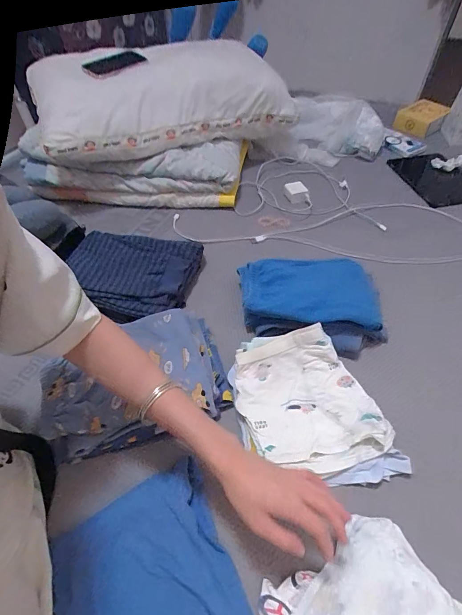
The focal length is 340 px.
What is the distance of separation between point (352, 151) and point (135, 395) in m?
0.981

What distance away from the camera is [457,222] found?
0.832 m

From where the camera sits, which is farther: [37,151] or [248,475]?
[37,151]

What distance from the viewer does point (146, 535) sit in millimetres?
414

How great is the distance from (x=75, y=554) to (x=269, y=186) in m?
0.910

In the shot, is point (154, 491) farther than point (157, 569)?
Yes

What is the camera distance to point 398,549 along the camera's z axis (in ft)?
1.311

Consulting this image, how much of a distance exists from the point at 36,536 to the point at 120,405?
0.561ft

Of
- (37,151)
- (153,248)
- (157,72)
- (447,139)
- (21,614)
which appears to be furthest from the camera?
(447,139)

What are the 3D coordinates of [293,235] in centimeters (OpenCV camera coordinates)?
(15.4, -17.6, 81.9)

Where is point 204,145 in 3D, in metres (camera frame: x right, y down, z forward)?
(-0.070, -0.423, 0.874)

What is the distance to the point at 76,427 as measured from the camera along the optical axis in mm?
460

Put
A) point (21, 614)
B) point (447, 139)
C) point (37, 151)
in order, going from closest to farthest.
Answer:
point (21, 614), point (37, 151), point (447, 139)

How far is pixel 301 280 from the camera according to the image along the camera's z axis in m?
0.646

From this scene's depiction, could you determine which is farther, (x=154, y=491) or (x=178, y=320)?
(x=178, y=320)

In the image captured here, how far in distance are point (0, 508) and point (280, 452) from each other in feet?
1.132

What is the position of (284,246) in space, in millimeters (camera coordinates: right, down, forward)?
(131, -148, 820)

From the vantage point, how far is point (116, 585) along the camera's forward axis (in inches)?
15.41

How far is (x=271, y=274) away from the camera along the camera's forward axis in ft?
2.178

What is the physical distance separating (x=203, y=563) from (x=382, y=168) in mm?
1115

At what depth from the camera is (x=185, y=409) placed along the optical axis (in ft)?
1.235

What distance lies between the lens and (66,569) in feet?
1.325

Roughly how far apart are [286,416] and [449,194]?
0.955 m
